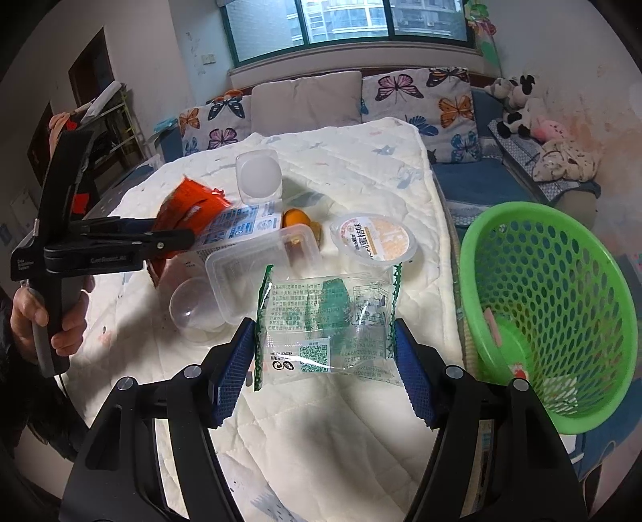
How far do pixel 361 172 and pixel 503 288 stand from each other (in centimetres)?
28.7

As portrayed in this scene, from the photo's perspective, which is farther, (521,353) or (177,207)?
(521,353)

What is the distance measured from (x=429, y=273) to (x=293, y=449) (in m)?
0.168

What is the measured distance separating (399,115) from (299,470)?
117.7cm

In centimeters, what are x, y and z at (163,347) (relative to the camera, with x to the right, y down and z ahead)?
(-14.8, 8.2, 18.3)

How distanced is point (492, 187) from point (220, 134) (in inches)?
52.71

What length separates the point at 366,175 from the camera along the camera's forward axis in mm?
334

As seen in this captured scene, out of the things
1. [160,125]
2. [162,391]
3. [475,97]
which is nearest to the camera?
[162,391]

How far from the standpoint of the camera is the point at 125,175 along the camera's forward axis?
4.597 ft

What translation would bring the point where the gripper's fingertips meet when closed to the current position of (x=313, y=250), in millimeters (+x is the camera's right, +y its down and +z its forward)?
(-9, -43, 81)

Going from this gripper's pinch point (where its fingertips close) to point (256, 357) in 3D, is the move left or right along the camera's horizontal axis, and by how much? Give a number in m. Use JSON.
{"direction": "left", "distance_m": 0.032}

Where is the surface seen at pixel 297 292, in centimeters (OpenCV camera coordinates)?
(-1.2, 1.7, 12.1)

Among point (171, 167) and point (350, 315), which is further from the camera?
point (171, 167)

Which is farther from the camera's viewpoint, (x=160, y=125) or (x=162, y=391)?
(x=160, y=125)

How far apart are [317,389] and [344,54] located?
6.605 feet

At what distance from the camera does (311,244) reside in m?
0.208

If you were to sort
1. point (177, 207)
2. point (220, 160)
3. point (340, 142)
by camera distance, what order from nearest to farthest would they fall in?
1. point (177, 207)
2. point (340, 142)
3. point (220, 160)

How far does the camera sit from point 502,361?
126mm

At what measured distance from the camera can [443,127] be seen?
0.905 m

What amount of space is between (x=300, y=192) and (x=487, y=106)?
123.0 centimetres

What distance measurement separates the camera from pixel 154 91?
3.942 feet

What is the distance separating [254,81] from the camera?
1.607m

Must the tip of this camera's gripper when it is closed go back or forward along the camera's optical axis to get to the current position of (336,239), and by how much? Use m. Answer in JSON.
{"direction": "forward", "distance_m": 0.060}

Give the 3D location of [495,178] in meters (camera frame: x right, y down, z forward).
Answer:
(0.753, -0.351, 0.843)

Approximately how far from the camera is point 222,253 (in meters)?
0.179

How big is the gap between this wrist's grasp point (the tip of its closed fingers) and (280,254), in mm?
97

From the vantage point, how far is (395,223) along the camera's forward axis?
207 mm
